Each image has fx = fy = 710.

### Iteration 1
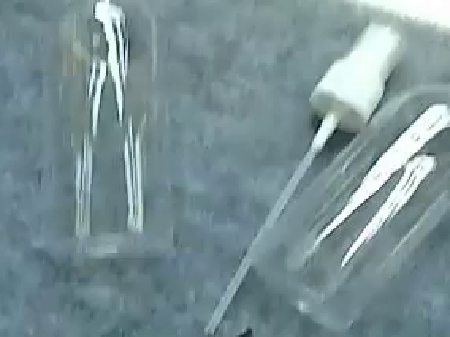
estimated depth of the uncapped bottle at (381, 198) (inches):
10
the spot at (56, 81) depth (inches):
10

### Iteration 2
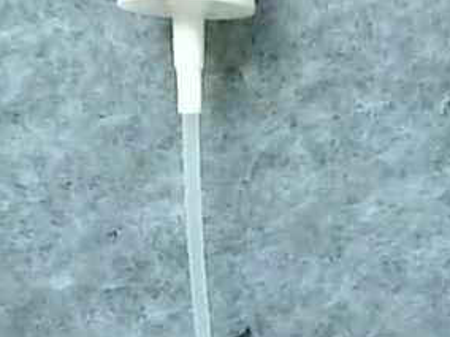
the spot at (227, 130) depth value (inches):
5
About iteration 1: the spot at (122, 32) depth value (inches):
11
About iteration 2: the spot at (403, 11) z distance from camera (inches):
5

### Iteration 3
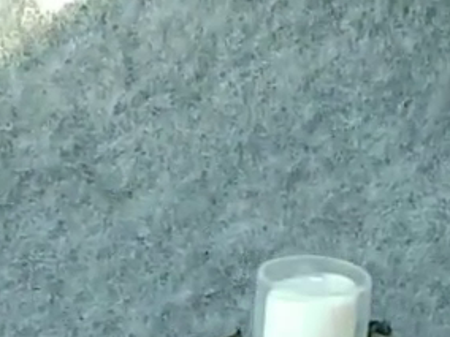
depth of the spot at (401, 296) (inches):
7
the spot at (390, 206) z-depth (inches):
7
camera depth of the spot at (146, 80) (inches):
8

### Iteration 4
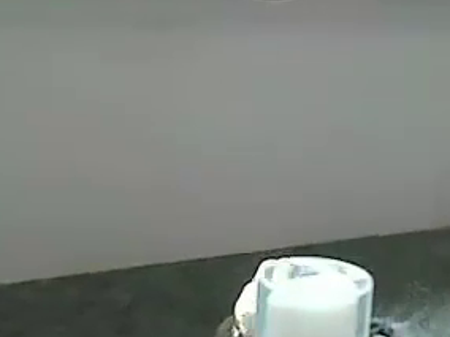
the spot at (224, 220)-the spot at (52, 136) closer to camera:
spot at (52, 136)

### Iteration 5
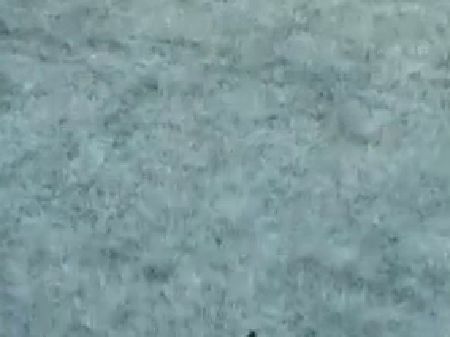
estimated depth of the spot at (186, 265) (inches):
7
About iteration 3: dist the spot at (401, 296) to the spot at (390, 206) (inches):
1
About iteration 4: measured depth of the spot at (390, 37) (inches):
21
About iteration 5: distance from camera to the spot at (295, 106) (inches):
8
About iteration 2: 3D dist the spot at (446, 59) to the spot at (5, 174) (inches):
3
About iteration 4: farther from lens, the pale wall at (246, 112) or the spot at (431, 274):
spot at (431, 274)
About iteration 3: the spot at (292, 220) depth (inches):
8
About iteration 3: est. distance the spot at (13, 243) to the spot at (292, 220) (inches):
3
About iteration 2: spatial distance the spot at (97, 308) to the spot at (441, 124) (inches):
3
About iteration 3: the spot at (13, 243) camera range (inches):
9
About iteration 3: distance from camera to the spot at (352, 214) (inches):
8
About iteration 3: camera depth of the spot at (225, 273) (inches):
8
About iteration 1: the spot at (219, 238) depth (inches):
10
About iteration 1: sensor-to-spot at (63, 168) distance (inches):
10
